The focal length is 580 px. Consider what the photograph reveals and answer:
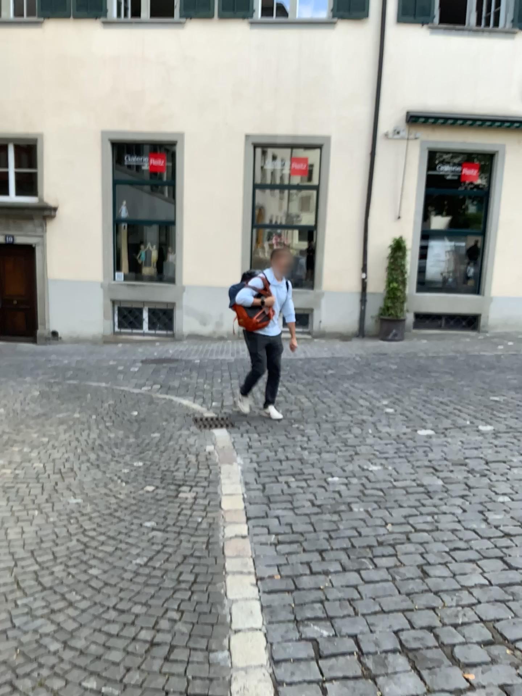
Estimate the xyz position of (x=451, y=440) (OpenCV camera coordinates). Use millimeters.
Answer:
(1590, 794, 4906)

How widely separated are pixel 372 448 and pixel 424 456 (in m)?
0.44

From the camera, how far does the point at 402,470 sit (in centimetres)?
423

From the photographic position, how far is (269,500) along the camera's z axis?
3.75 meters

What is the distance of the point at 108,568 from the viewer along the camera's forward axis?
2.84 meters

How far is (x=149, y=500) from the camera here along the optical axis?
3727 mm

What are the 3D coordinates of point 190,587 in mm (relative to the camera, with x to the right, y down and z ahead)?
(-330, 1109, 2682)

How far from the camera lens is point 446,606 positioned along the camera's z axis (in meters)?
2.49

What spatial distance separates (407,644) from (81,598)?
139 centimetres

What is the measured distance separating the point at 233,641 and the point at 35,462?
2616 millimetres

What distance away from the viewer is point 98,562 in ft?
9.50

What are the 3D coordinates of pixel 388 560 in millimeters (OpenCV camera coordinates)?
(629, 1064, 2900)

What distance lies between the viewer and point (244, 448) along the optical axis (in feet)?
15.9

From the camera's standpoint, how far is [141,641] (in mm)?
2268

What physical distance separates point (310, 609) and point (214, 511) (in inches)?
47.6

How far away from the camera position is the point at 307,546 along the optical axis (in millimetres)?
3080
